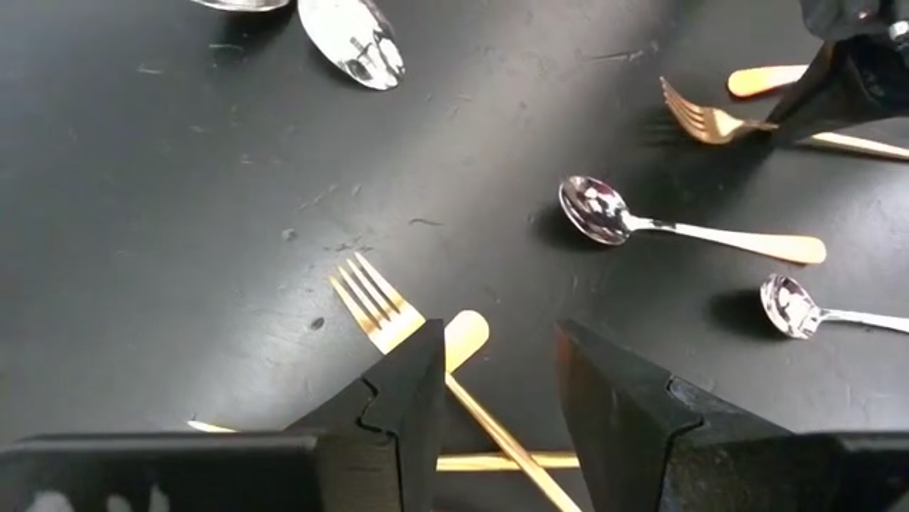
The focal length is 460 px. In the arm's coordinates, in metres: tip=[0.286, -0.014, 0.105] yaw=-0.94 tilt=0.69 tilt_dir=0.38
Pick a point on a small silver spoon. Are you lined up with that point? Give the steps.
Small silver spoon: at (682, 226)
Where the gripper would land if lowered straight down: (433, 375)
Offset right in the picture ≈ 0.141 m
Offset up in the picture ≈ 0.084 m
Picture right, in the arm's axes = (cos(yaw), sin(yaw)) = (cos(-0.94), sin(-0.94)) = (0.590, -0.808)
Picture up, in the arm's axes = (-sin(yaw), cos(yaw)) = (0.808, 0.590)
Move = offset right · picture right + offset up · picture up = 0.141 · (0.590, -0.808) + 0.084 · (0.808, 0.590) = (0.151, -0.064) m
Goal = tip + move = (0.286, -0.014) + (0.151, -0.064) = (0.437, -0.078) m
Distance to move = √(0.151² + (-0.064)²) = 0.164 m
Lined up (within 0.02 m)? 0.164 ≥ 0.02, so no
